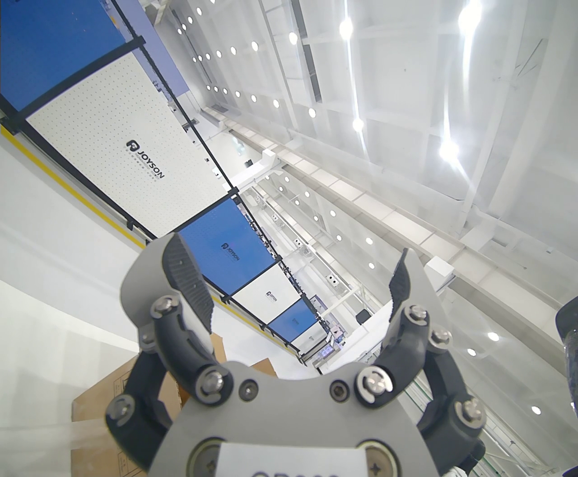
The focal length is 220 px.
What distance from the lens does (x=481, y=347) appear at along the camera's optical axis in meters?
7.942

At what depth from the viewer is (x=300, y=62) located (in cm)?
951.1

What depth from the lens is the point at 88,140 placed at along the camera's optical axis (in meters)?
1.628

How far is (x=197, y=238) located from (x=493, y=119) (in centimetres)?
778.2

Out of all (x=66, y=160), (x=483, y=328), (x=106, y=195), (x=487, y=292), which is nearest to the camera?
(x=66, y=160)

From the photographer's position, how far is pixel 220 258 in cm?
298.8

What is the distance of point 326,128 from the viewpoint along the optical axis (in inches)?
430.21

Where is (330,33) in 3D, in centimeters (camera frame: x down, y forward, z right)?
(-798.3, 799.0, 135.8)

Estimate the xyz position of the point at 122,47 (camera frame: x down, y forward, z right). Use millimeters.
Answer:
(-1386, 1426, -1258)

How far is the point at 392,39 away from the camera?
647.5cm

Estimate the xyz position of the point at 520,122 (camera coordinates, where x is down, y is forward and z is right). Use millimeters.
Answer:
(-2971, 4971, 5780)

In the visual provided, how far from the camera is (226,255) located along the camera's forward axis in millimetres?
3017

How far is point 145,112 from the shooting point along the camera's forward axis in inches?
67.96

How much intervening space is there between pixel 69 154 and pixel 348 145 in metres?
10.655

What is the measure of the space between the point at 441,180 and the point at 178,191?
8.949m

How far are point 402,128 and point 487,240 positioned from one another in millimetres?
5086

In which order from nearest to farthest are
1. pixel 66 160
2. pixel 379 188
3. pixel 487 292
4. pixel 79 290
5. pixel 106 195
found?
pixel 79 290
pixel 66 160
pixel 106 195
pixel 487 292
pixel 379 188

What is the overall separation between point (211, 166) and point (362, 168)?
9.237m

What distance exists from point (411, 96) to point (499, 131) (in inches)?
118.21

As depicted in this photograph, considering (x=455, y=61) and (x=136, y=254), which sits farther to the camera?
(x=455, y=61)

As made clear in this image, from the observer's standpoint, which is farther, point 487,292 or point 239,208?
point 487,292

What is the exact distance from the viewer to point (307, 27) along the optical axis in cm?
857.2

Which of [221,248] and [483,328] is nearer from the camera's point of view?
[221,248]
